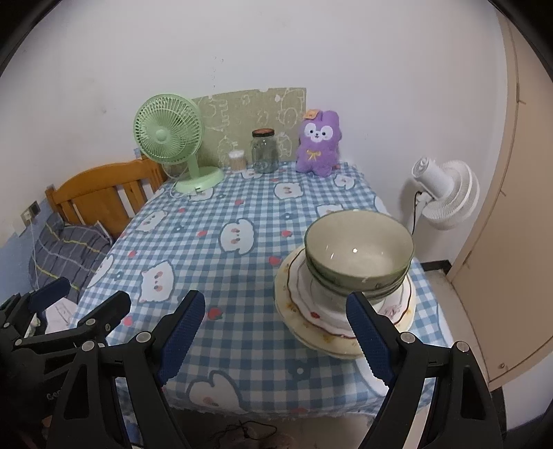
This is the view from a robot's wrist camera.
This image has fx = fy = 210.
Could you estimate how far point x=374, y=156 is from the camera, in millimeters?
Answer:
714
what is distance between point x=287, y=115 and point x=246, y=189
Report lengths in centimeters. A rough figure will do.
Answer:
30
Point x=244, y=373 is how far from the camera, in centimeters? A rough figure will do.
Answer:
23
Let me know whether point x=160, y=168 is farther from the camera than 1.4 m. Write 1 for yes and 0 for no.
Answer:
0
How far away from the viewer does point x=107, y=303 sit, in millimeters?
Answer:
103
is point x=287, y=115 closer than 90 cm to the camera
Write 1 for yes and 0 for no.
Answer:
1
